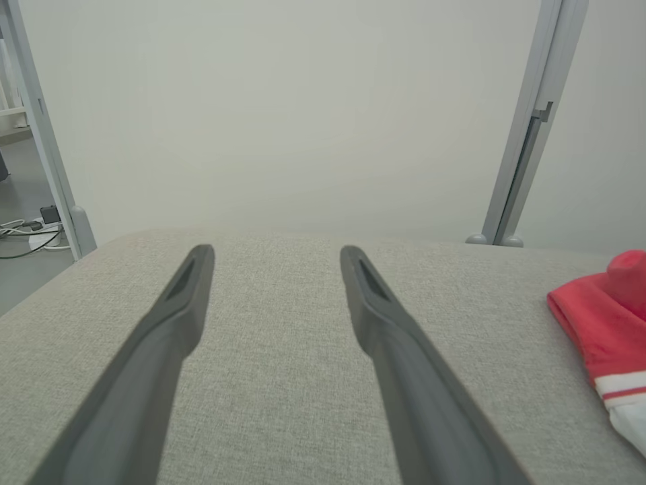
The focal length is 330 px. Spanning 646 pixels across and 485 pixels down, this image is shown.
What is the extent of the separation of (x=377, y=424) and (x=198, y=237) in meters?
0.33

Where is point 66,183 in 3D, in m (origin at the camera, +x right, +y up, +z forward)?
(-0.648, 0.149, 0.756)

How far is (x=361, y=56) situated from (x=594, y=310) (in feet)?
1.65

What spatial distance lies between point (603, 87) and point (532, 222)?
255 mm

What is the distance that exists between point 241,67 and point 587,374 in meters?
0.64

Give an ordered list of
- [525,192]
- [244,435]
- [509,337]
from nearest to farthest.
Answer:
[244,435]
[509,337]
[525,192]

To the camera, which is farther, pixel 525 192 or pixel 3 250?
pixel 3 250

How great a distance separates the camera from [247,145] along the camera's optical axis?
664 mm

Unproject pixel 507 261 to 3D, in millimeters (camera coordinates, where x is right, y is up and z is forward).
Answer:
(203, -20, 385)

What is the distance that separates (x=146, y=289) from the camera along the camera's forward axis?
313mm

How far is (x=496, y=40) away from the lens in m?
0.54

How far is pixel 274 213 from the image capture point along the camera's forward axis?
732 mm

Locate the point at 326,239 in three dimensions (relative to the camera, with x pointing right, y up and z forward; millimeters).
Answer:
(4, 4, 423)

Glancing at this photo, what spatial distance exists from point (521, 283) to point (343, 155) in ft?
1.34

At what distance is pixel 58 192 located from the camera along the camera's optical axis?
77.6 centimetres

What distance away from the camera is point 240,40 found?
0.57m

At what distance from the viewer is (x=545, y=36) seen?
538 mm

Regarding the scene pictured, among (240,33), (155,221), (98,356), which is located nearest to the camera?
(98,356)

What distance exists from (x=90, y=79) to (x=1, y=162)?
1.52m

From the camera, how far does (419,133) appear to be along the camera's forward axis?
24.54 inches

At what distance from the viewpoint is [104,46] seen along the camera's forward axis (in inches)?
23.17

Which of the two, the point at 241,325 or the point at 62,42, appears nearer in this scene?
the point at 241,325
